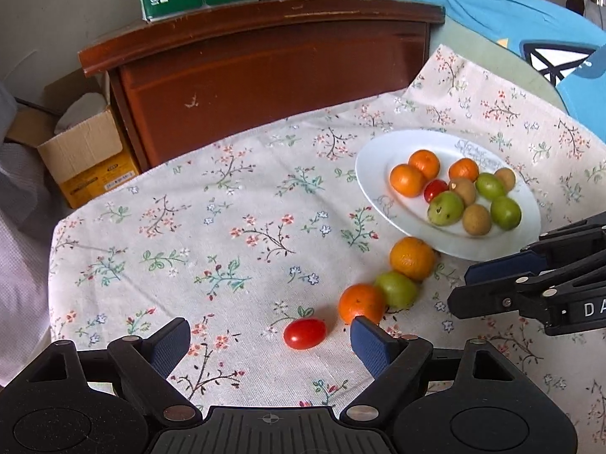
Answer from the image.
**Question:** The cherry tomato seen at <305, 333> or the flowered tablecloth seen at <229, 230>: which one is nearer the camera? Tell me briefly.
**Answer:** The closer one is the cherry tomato.

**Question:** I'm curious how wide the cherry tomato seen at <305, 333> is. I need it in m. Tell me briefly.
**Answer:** Somewhere near 0.027m.

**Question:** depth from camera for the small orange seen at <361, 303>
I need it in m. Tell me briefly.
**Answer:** I'd estimate 0.185m.

